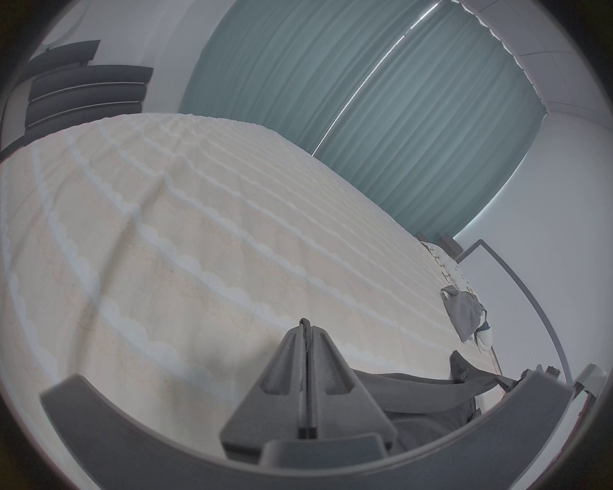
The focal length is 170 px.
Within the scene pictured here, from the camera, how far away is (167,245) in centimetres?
13.4

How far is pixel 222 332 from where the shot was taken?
0.387 ft

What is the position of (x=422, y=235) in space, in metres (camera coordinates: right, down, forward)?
(1.190, -0.104, 1.470)

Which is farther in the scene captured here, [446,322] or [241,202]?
[446,322]

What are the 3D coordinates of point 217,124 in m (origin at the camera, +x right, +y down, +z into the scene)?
(-0.311, -0.425, 0.461)

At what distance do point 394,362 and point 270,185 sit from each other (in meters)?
0.394

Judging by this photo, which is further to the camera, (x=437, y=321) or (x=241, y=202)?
(x=437, y=321)

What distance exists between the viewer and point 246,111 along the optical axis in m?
1.251

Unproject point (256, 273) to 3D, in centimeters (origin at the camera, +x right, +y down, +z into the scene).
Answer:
(-5.5, 3.1, 17.9)

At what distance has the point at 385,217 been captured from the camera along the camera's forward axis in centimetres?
92.0

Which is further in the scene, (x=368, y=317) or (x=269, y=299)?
(x=368, y=317)

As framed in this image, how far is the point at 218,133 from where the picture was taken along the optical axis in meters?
0.406

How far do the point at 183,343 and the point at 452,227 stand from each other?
219.8cm

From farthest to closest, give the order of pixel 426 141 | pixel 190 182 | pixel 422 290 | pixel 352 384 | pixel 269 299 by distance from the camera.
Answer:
1. pixel 426 141
2. pixel 422 290
3. pixel 190 182
4. pixel 269 299
5. pixel 352 384

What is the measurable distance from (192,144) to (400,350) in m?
0.566

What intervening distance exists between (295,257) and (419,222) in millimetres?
1770

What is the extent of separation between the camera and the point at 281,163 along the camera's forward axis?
19.94 inches

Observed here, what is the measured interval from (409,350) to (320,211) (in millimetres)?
343

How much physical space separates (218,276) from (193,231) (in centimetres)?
6.3

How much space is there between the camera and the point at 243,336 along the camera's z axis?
126 mm

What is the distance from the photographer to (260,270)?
18.4 cm

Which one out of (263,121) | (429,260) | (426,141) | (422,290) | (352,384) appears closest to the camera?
(352,384)

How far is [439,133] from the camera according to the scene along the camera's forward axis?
101.2cm
